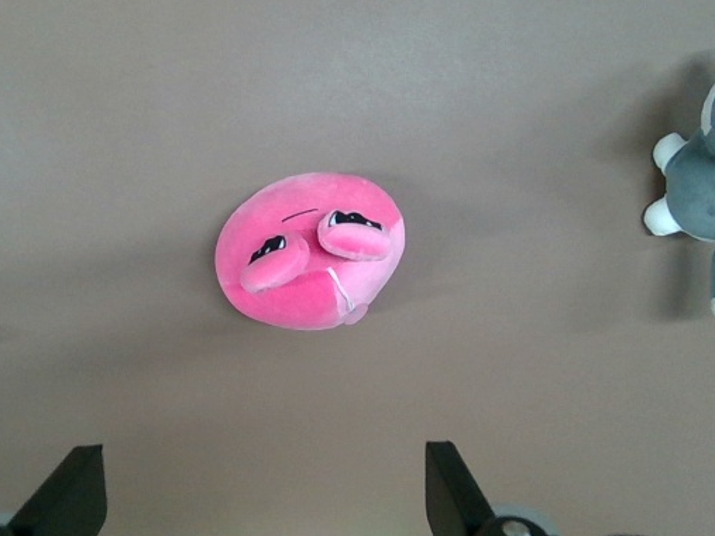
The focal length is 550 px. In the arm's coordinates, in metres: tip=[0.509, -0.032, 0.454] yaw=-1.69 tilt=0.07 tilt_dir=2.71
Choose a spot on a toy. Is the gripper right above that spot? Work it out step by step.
Toy: at (312, 246)
Spot straight below the gripper: (290, 271)
Gap right in the image: about 0.018 m
Gap up in the image: about 0.013 m
Image right, in the arm's axes = (cos(yaw), sin(yaw)) = (cos(-1.69), sin(-1.69)) = (-0.119, -0.993)
Image up, in the arm's axes = (-sin(yaw), cos(yaw)) = (0.993, -0.119)
Move = gap right * image right + gap up * image up = 0.018 * (-0.119, -0.993) + 0.013 * (0.993, -0.119) = (0.011, -0.019) m
Goal = tip + move = (0.509, -0.032) + (0.011, -0.019) = (0.520, -0.051) m
Distance to move = sqrt(0.011^2 + (-0.019)^2) = 0.022 m
Lined up (within 0.02 m)? 0.022 >= 0.02, so no
